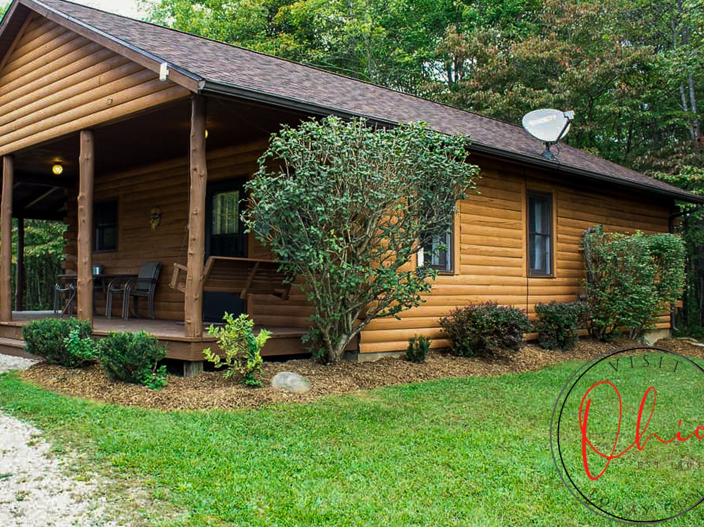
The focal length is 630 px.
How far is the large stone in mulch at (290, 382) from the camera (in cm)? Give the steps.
Edges: (271, 379), (310, 386)
True span ~ 38.0 cm
Span in the image = sqrt((310 - 271)**2 + (386 - 379)**2) = 40 px
Distance = focal length * true span / span in the image = 630 * 38.0 / 40 = 598.5 cm
